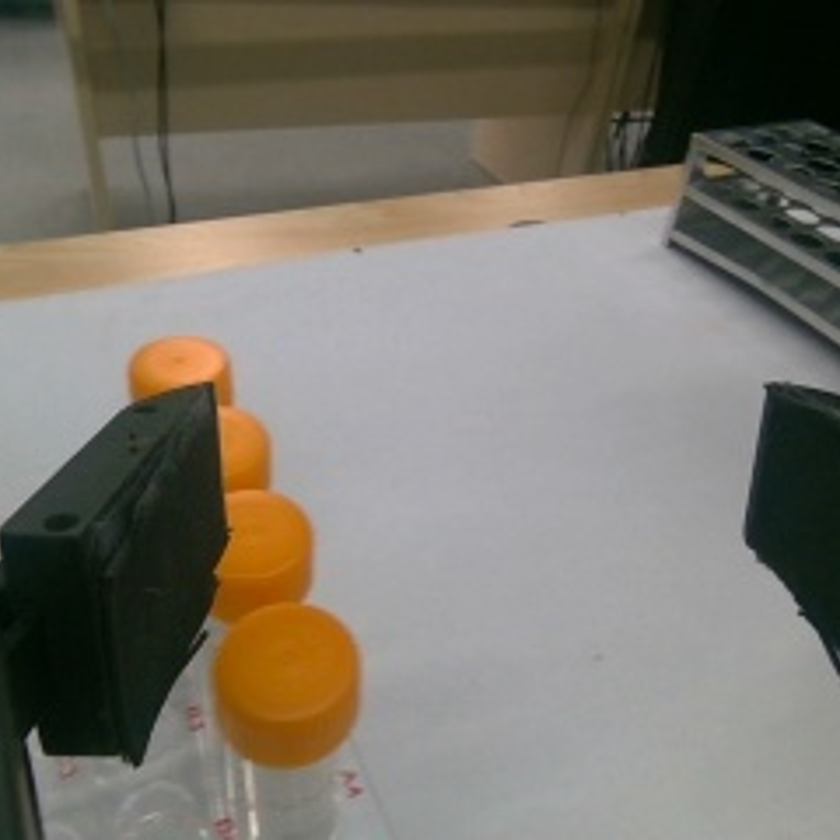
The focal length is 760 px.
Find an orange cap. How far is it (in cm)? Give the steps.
Location: (288, 652)
Opposite edges: (287, 607), (287, 764)
Apparent size = 764 - 607 = 157 px
Actual size ≈ 2.1 cm
Depth = focal length × actual size / apparent size = 760 × 2.1 / 157 = 10.2 cm
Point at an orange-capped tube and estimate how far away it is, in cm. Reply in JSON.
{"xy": [176, 362], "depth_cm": 15.7}
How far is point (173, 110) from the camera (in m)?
1.422
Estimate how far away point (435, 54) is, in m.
1.534
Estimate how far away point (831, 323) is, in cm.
40.2
